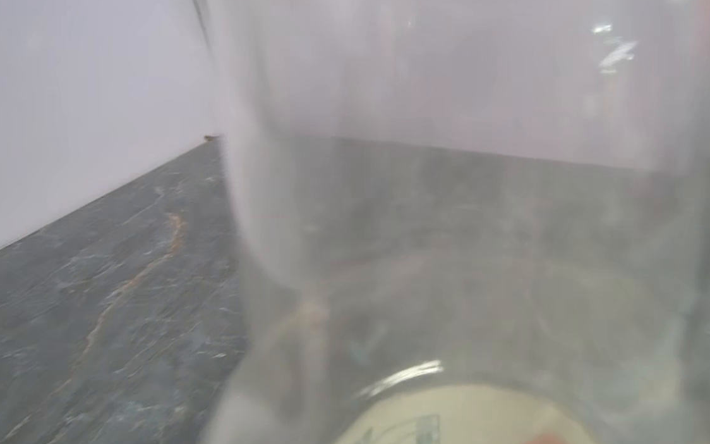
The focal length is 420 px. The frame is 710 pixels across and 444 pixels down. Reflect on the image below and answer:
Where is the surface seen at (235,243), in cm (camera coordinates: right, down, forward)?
(-9.9, 1.9, 41.1)

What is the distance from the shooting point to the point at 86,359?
12.53 inches

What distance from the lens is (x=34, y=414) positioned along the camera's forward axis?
0.940ft

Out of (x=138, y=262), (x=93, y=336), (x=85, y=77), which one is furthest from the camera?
(x=85, y=77)

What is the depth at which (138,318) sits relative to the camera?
1.130ft

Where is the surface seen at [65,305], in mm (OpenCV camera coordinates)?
(-206, 60, 373)

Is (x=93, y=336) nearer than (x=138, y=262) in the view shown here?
Yes

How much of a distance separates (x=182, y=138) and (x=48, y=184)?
168mm

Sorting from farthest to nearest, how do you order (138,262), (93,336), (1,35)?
1. (1,35)
2. (138,262)
3. (93,336)

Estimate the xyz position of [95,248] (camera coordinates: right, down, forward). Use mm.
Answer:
(-219, 24, 440)

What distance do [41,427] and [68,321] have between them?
0.092 metres

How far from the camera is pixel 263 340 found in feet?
0.973

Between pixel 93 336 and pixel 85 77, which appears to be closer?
pixel 93 336

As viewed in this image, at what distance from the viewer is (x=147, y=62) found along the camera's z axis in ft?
2.003

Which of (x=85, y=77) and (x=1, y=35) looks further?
(x=85, y=77)

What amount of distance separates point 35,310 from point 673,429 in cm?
43.2

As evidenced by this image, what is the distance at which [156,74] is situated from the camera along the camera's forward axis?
0.621 m

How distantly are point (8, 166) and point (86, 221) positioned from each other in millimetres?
87

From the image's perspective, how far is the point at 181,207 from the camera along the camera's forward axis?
1.593 ft

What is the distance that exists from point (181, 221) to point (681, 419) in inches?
17.30

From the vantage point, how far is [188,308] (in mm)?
344

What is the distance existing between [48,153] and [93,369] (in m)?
0.299

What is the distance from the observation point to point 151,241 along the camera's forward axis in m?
0.435
